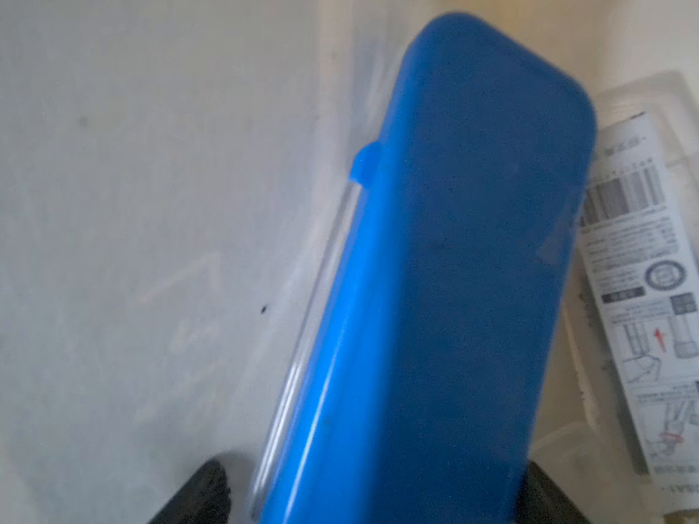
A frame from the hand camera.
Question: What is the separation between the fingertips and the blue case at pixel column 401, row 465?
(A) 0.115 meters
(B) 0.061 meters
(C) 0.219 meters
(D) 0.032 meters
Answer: D

